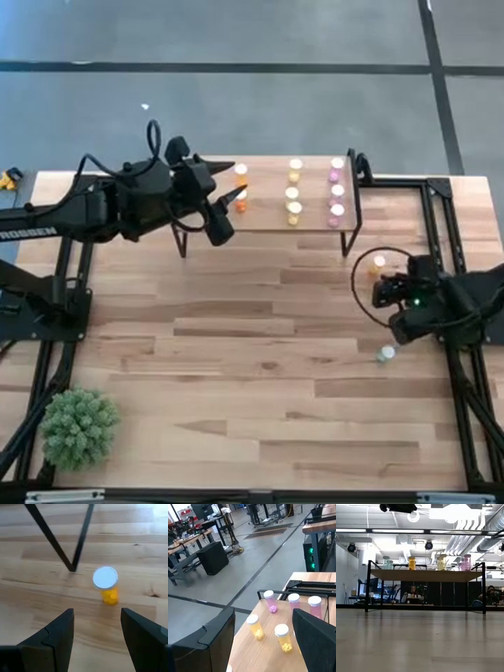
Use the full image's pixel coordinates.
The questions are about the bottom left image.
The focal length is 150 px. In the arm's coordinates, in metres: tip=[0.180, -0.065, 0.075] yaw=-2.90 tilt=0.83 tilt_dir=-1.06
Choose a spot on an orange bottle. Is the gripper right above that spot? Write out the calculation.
Orange bottle: pixel (106, 587)
Going straight down, the gripper lands at: (114, 633)
Gap right in the image ≈ 0.002 m
Gap up in the image ≈ 0.037 m
Image right, in the arm's axes = (cos(yaw), sin(yaw)) = (cos(-2.90), sin(-2.90)) = (-0.971, -0.239)
Image up, in the arm's axes = (-sin(yaw), cos(yaw)) = (0.239, -0.971)
Move = gap right × image right + gap up × image up = 0.002 × (-0.971, -0.239) + 0.037 × (0.239, -0.971) = (0.007, -0.036) m
Goal = tip + move = (0.180, -0.065) + (0.007, -0.036) = (0.187, -0.101) m
Distance to move = √(0.007² + (-0.036)²) = 0.037 m
Lined up (within 0.02 m)? 0.037 ≥ 0.02, so no
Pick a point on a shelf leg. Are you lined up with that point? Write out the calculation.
Shelf leg: pixel (73, 567)
Going straight down, the gripper lands at: (114, 633)
Gap right in the image ≈ -0.055 m
Gap up in the image ≈ 0.101 m
Image right, in the arm's axes = (cos(yaw), sin(yaw)) = (cos(-2.90), sin(-2.90)) = (-0.971, -0.239)
Image up, in the arm's axes = (-sin(yaw), cos(yaw)) = (0.239, -0.971)
Move = gap right × image right + gap up × image up = -0.055 × (-0.971, -0.239) + 0.101 × (0.239, -0.971) = (0.078, -0.085) m
Goal = tip + move = (0.180, -0.065) + (0.078, -0.085) = (0.258, -0.150) m
Distance to move = √(0.078² + (-0.085)²) = 0.115 m
Lined up (within 0.02 m)? 0.115 ≥ 0.02, so no
